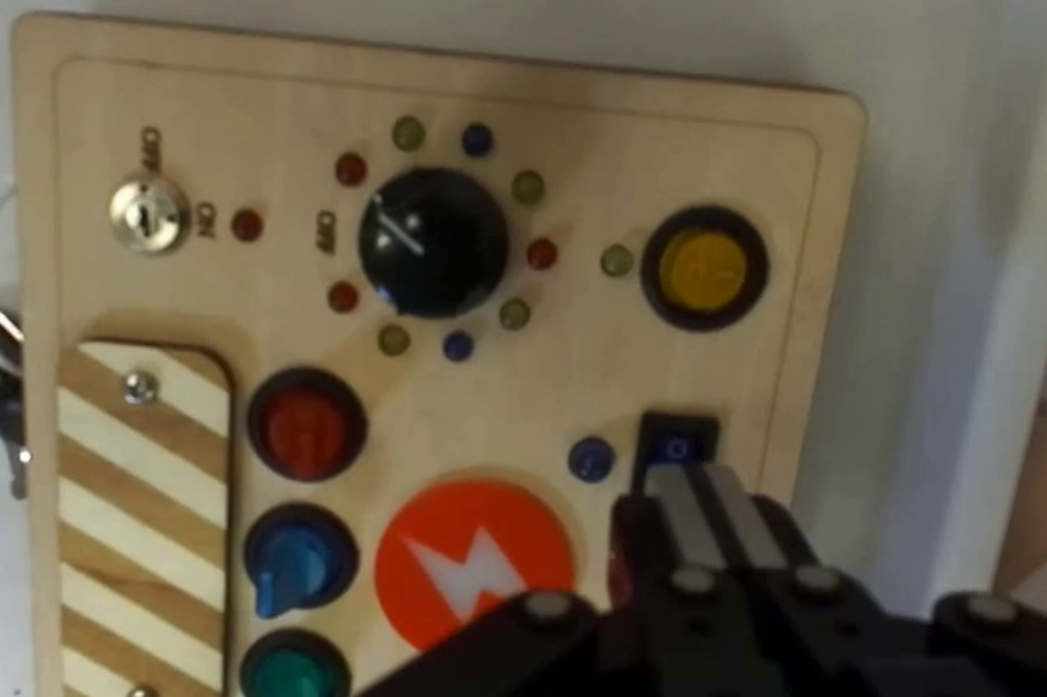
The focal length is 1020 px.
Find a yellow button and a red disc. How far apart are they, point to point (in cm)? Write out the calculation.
Yellow button: at (706, 257), depth ≈ 18.2 cm
Red disc: at (307, 420), depth ≈ 19.1 cm
Offset in the image plane ≈ 7.9 cm
Depth offset = 19.1 - 18.2 = 0.9 cm
Straight-line distance = √(offset in the image plane² + depth offset²) = √(7.9² + 0.9²) = 8.0 cm
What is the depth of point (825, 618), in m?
0.122
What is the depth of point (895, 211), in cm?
21.0
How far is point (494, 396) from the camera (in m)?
0.193
